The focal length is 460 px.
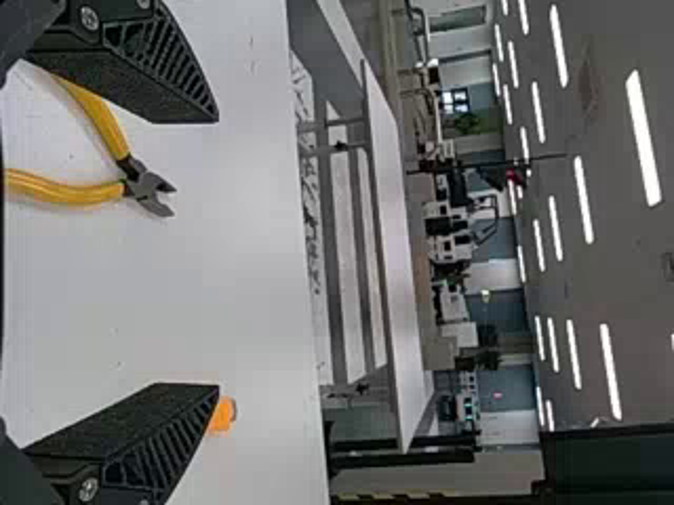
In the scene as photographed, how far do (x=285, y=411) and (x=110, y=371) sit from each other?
29.1cm

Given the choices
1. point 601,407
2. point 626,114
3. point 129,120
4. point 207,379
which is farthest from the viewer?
point 601,407

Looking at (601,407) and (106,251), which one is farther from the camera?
(601,407)

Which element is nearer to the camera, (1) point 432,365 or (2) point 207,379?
(2) point 207,379

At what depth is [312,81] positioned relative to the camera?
11.215ft

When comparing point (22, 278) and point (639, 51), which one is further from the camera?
point (639, 51)

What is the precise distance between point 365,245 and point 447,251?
5.557m

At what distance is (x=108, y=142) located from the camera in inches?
13.48

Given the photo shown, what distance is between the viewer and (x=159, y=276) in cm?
38.8

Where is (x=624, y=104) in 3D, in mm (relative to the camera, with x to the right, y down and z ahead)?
(2951, -1530, 4378)

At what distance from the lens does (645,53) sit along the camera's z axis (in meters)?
3.773

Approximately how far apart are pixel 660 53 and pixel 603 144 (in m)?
1.771

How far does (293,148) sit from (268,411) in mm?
390

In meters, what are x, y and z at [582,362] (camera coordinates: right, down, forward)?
(4.141, 1.874, 7.305)

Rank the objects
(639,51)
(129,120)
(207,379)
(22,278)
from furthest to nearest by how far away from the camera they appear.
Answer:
(639,51) > (207,379) > (129,120) > (22,278)

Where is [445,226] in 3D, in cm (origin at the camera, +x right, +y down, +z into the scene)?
(229.7, -55.3, 945.6)

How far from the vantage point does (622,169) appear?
15.290ft

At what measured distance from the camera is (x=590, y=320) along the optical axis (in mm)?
6608

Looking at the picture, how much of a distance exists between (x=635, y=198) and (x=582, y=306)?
10.632 feet

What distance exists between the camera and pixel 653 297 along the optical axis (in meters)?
4.151

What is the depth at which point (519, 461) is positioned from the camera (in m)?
2.583

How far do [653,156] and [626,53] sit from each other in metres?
1.174

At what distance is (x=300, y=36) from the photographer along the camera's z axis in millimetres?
3274
